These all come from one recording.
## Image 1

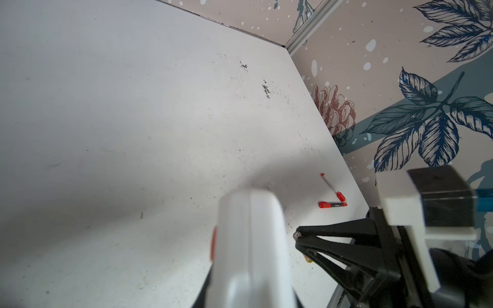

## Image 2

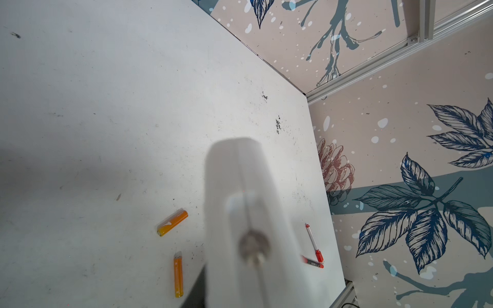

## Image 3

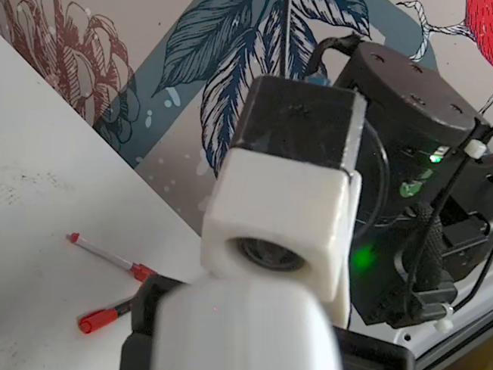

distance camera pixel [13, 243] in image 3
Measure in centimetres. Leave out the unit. 44.4
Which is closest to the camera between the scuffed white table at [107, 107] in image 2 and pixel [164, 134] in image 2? scuffed white table at [107, 107] in image 2
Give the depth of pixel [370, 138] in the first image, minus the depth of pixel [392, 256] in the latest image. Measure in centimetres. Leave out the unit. 38.1
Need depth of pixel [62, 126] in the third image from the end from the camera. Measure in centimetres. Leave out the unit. 21.1
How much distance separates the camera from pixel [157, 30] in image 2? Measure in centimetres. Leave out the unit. 31.6
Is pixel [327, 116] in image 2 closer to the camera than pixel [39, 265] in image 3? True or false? false
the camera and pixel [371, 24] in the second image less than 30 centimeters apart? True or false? false
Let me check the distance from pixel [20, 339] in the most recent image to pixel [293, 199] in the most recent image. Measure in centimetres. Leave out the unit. 34.6
